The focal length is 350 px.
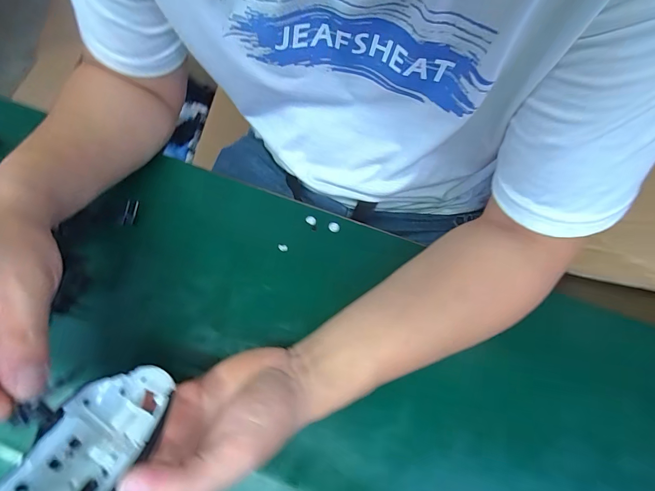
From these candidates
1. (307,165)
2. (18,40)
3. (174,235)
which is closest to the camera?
(174,235)

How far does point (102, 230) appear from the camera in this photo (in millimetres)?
356

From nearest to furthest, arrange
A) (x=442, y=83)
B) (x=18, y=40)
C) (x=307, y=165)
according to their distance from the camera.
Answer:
(x=442, y=83) < (x=307, y=165) < (x=18, y=40)

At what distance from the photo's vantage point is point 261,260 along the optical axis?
0.361 meters

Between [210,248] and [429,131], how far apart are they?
0.244m

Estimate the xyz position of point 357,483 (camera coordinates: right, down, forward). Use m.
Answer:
(0.024, 0.191, 0.280)

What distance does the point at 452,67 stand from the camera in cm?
25.6

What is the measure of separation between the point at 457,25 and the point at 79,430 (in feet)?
1.161

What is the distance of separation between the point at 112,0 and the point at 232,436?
0.348m

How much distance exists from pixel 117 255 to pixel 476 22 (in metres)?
0.365

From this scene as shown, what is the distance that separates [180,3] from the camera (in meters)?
0.281

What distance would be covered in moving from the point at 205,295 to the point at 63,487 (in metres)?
0.168

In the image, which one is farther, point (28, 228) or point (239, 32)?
point (239, 32)

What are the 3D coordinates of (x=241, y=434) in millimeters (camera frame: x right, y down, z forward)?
(-51, 112, 206)

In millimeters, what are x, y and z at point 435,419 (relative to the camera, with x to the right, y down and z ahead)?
(92, 149, 297)

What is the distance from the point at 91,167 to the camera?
0.309 metres

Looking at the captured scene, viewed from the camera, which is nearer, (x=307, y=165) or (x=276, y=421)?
(x=276, y=421)

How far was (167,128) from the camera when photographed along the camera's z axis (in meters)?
0.400

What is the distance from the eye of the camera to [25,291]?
0.207 metres

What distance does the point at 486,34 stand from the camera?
0.221 metres

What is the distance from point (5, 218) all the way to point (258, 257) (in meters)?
0.196

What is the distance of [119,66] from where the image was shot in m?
0.347

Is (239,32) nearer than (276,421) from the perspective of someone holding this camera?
No
